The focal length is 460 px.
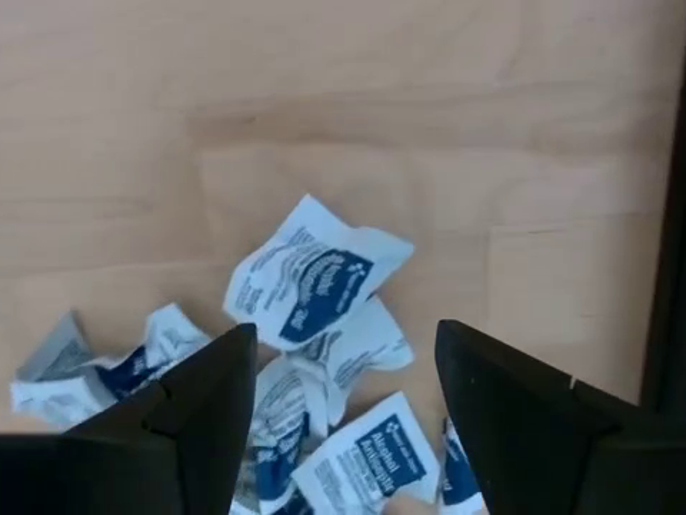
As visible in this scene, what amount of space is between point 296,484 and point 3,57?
0.536 feet

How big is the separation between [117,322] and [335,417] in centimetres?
8.0

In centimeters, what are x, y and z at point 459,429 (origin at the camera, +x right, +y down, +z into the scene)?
(2.3, 3.5, 9.6)

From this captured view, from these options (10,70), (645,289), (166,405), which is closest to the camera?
(166,405)

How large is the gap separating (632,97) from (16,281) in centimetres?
20.5

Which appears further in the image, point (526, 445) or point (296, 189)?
point (296, 189)

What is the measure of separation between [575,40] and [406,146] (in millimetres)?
60

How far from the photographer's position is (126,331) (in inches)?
5.81

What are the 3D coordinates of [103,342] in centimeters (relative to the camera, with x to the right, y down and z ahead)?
(-8.0, 2.8, 14.8)

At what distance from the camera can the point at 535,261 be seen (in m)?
0.165

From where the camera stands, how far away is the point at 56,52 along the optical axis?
0.123m

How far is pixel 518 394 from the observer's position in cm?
7.5

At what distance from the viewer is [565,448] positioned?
0.065 metres

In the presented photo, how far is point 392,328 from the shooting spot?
0.156 meters

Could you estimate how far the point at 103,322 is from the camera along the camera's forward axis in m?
0.146

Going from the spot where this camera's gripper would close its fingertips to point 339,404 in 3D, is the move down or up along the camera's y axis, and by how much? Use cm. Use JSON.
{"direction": "down", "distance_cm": 3.1}

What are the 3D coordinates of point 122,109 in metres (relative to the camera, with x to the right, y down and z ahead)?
(-0.065, -0.044, 0.130)

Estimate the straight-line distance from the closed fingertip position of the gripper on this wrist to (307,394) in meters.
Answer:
0.053

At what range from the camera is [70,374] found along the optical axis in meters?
0.142

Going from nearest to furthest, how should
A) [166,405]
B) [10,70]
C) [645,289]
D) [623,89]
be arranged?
[166,405], [10,70], [623,89], [645,289]

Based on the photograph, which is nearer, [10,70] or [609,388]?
[10,70]

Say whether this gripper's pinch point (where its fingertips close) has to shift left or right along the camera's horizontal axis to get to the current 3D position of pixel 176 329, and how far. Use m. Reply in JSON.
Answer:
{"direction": "left", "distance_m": 0.055}

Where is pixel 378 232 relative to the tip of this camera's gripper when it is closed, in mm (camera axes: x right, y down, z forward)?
(10, -27, 42)

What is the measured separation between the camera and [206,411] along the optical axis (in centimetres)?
6.5

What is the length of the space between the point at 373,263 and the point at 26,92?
0.115 metres

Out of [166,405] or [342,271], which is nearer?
[166,405]
